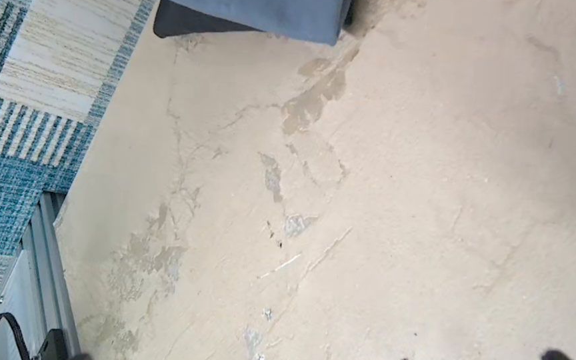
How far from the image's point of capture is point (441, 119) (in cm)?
21.7

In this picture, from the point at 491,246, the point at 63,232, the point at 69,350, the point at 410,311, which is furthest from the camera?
the point at 63,232

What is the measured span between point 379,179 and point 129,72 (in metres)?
0.39

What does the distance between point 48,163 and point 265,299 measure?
47.7cm

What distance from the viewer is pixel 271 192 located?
29.9 cm

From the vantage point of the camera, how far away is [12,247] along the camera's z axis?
0.67 m

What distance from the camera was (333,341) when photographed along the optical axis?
0.795 ft

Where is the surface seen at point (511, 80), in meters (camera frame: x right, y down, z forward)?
(0.101, -0.043, 0.194)

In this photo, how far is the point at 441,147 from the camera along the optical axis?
0.21 m

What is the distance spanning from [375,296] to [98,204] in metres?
0.37

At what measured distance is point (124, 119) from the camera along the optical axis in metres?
0.51

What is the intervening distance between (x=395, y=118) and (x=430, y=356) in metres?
0.11

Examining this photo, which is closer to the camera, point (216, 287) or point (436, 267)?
point (436, 267)

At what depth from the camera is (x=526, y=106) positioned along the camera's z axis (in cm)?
18.7

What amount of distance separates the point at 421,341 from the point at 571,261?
2.84 inches

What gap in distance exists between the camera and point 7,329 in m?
0.60

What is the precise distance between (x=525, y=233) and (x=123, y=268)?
0.35m

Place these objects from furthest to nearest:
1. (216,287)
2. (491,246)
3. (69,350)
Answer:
(69,350) > (216,287) > (491,246)

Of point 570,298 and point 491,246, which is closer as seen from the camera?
point 570,298

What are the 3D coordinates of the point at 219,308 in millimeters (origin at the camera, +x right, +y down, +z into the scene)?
(-45, 78, 317)

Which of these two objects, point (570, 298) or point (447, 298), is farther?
point (447, 298)

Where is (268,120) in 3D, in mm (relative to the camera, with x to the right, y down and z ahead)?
(-13, -41, 317)

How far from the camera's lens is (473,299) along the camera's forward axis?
0.632 feet
